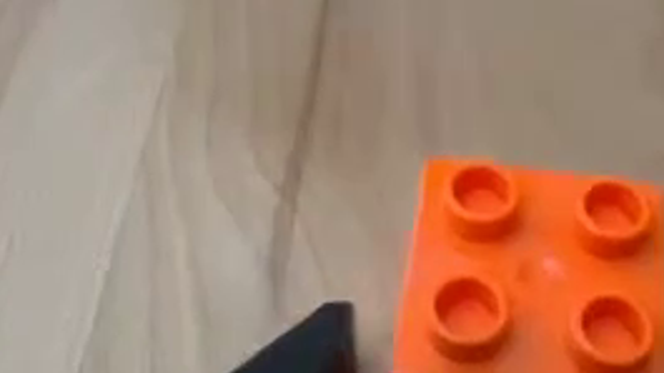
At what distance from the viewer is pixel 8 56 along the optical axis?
0.149 metres

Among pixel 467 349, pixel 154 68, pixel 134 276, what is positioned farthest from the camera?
pixel 154 68

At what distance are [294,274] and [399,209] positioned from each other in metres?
0.019

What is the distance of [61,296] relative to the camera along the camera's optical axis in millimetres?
119

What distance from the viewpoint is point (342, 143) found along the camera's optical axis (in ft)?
0.439

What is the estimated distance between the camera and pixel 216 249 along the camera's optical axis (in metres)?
0.123

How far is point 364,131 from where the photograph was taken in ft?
0.444

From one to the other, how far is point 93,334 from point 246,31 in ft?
0.204

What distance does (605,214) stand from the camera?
10.2 cm

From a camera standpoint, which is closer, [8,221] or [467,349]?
[467,349]

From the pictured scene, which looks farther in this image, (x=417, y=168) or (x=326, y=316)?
(x=417, y=168)

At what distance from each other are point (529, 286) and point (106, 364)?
5.8 cm

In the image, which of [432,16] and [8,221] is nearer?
[8,221]

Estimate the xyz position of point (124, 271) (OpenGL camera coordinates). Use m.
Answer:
(-0.030, -0.012, -0.121)

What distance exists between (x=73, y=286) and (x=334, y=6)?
69 mm

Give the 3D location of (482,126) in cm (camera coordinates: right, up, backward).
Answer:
(2.5, 1.0, -13.5)

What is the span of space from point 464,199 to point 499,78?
0.143 ft

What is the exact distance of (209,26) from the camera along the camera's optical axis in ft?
0.496

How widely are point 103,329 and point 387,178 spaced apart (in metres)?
0.047

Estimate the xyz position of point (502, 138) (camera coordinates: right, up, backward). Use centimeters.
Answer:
(2.8, 0.8, -13.3)

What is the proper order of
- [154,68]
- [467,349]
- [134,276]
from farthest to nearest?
[154,68] > [134,276] > [467,349]

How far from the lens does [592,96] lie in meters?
0.138

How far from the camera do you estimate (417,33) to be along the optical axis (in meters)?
0.149
